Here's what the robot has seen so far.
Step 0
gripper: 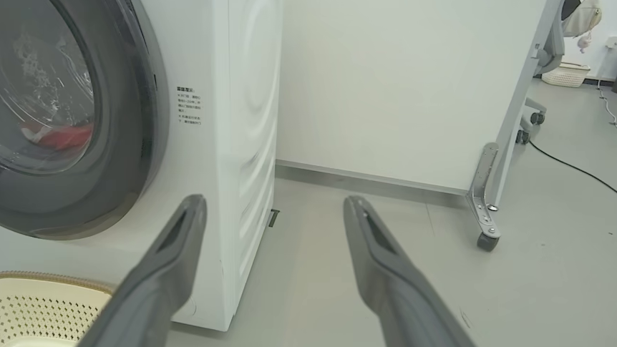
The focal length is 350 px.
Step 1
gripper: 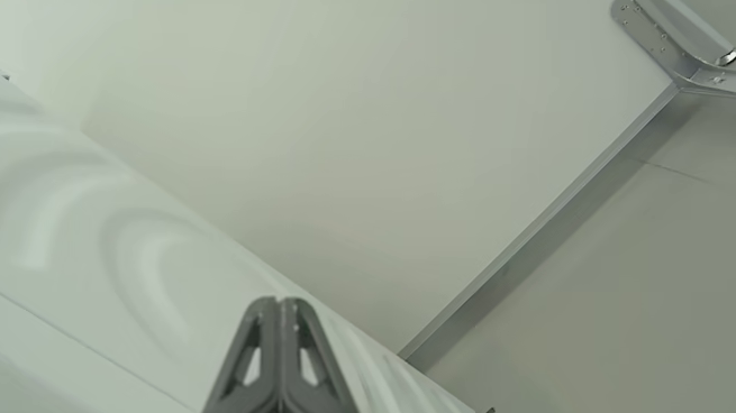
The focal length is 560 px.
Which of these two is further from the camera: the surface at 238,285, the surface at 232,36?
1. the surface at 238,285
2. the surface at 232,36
2.
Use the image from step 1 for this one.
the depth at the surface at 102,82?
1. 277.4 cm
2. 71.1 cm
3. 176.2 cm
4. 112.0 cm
2.
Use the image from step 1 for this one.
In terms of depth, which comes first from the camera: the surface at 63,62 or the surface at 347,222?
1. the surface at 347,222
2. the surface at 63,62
2.
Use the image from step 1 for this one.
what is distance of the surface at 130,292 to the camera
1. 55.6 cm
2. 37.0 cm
2.
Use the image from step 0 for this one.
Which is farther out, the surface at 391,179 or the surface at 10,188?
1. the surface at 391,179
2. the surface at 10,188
1.
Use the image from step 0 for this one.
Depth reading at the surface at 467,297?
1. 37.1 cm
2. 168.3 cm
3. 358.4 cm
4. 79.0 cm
4.
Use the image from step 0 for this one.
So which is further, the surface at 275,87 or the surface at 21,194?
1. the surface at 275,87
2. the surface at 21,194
1.
